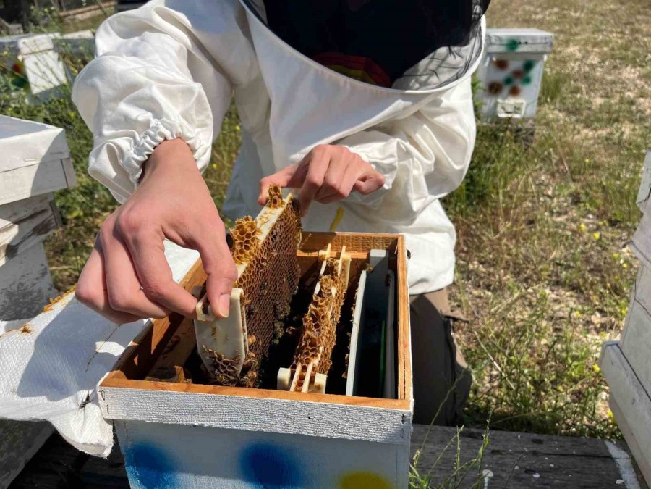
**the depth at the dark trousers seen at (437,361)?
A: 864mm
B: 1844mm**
A

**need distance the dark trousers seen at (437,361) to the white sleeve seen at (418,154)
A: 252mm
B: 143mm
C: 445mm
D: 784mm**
A

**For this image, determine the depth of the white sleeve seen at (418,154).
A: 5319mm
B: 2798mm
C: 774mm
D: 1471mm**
C

